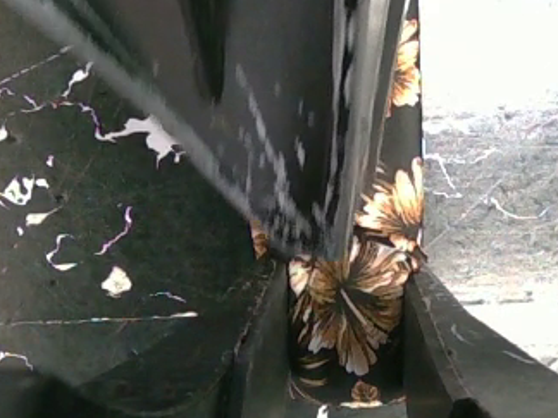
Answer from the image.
Question: What distance separates the surface at x=524, y=169 from the surface at x=145, y=267?
[A] 9.1 centimeters
[B] 6.2 centimeters
Answer: A

Question: Please tell me the depth of the surface at x=538, y=30 as seen from the camera.
[A] 7.1 centimeters
[B] 14.6 centimeters
[C] 3.4 centimeters
Answer: B

Question: distance camera the surface at x=524, y=169
[A] 15.1 centimeters
[B] 10.6 centimeters
Answer: A

Question: The surface at x=23, y=116 or the surface at x=390, y=336, which one's closer?
[A] the surface at x=23, y=116
[B] the surface at x=390, y=336
Answer: B

Question: How much distance lies between the surface at x=502, y=331 and the surface at x=64, y=174, point to point?
[A] 19.2 centimeters
[B] 34.0 centimeters
[C] 10.8 centimeters
[D] 60.1 centimeters
Answer: C

